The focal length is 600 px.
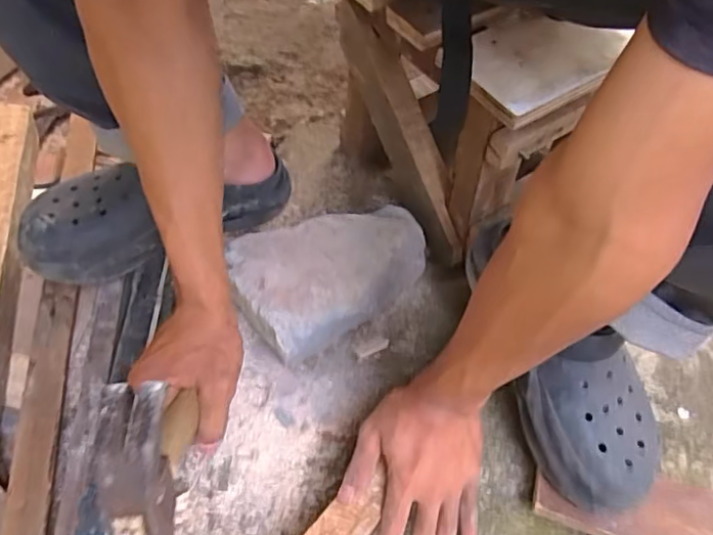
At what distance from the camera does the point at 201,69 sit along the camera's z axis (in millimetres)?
398

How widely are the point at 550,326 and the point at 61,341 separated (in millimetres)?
466

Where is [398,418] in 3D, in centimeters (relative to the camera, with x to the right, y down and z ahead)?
(3.5, 12.3, 48.8)

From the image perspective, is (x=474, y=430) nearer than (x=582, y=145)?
No

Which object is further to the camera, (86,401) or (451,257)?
(451,257)

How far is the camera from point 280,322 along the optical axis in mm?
564

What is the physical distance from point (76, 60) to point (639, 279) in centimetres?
45.8

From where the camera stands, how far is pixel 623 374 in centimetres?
51.6

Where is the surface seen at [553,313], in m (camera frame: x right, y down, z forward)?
(0.104, 0.024, 0.312)

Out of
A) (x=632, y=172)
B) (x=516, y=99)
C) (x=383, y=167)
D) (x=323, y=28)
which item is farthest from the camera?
(x=323, y=28)

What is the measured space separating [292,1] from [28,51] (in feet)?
2.103

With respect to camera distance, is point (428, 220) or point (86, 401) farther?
point (428, 220)

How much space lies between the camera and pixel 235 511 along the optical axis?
0.531 meters

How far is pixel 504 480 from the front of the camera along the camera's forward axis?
22.06 inches

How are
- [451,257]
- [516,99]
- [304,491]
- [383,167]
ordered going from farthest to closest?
[383,167]
[451,257]
[304,491]
[516,99]

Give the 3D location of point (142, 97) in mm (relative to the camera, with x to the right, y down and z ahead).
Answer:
(-140, -112, 395)

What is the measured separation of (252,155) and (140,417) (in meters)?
0.342

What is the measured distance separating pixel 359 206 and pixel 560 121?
0.277 meters

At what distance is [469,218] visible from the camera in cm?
62.9

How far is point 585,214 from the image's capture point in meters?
0.277

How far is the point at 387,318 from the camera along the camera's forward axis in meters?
0.647

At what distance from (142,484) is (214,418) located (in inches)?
4.00

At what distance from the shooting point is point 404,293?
2.175 feet
